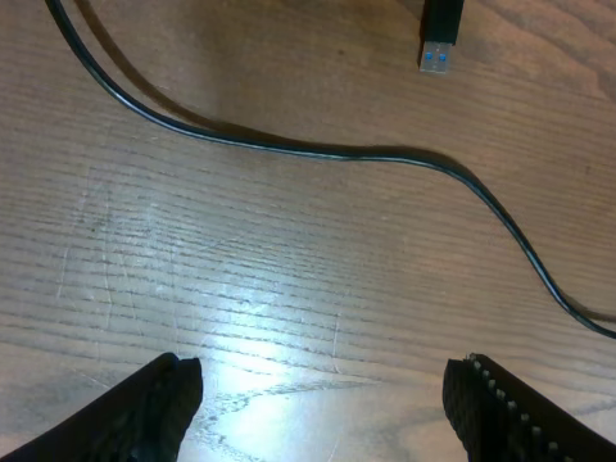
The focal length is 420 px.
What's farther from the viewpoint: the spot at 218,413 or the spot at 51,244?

the spot at 218,413

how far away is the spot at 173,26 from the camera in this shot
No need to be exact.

7 in

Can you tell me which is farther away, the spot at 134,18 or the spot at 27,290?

the spot at 27,290

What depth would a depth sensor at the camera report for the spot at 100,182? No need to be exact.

7 in

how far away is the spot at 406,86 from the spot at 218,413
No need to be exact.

8 in

